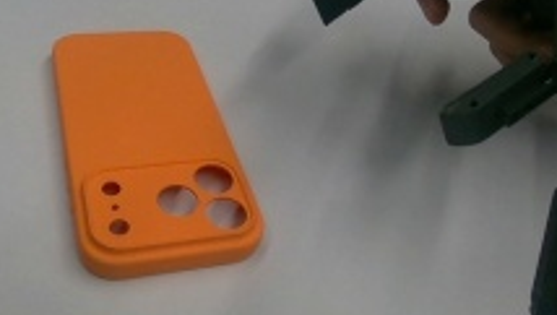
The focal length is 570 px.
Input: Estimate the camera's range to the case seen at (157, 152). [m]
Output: 0.247m
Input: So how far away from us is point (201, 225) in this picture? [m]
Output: 0.222m
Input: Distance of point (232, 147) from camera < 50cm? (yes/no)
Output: yes
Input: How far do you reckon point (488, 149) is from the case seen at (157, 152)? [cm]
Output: 18.1cm
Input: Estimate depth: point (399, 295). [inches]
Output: 9.3in
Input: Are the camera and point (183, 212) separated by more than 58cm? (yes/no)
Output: no
